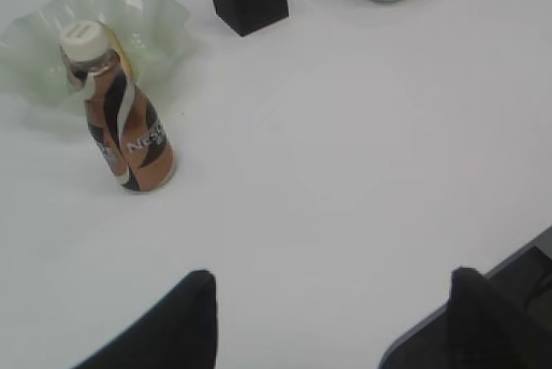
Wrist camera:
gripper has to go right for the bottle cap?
nope
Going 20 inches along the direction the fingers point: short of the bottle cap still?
nope
